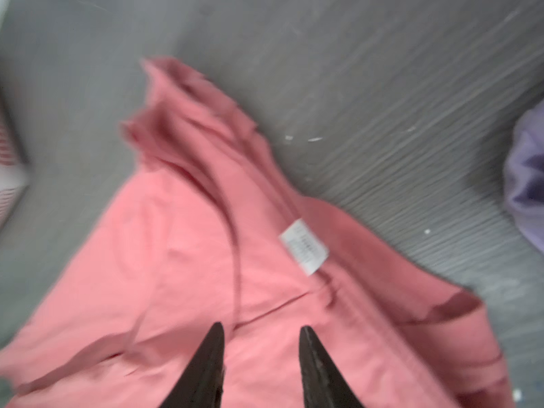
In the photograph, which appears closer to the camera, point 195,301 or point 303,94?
point 303,94

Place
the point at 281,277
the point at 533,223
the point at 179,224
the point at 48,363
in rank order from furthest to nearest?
1. the point at 48,363
2. the point at 179,224
3. the point at 281,277
4. the point at 533,223

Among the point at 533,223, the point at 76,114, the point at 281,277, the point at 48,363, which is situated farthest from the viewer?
the point at 48,363

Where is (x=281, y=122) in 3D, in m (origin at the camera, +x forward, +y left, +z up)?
(0.154, -0.005, 0.051)

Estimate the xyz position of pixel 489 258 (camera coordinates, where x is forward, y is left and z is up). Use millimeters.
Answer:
(119, -109, -26)

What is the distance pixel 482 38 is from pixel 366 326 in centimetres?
15.3

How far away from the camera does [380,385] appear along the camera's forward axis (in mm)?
144

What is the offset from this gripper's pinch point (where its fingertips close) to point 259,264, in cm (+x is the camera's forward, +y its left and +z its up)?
(7.5, 0.5, 0.9)

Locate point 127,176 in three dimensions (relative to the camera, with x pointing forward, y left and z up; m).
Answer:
(0.221, 0.144, 0.026)

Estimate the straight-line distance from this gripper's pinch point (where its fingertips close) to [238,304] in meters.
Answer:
0.093

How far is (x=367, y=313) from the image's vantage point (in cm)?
14.1

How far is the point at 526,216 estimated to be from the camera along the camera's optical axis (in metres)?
0.112

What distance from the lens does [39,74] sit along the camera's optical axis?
26.8 cm

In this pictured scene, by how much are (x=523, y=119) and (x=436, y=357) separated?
4.78 inches

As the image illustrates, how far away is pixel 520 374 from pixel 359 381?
0.079 metres

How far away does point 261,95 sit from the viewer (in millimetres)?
158

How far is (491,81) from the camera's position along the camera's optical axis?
0.368 feet

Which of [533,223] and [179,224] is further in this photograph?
[179,224]

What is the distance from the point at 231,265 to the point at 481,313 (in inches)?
5.92

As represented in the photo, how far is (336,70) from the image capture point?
138 mm

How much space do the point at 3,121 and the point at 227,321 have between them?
0.393 metres

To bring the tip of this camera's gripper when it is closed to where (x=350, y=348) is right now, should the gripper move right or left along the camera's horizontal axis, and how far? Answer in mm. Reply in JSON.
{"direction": "right", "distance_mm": 55}

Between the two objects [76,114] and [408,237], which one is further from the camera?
[76,114]

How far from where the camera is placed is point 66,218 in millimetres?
276

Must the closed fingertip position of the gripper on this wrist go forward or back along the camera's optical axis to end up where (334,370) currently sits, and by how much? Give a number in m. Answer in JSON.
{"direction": "back", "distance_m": 0.027}

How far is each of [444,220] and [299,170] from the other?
0.275 ft

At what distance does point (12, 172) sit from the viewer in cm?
26.8
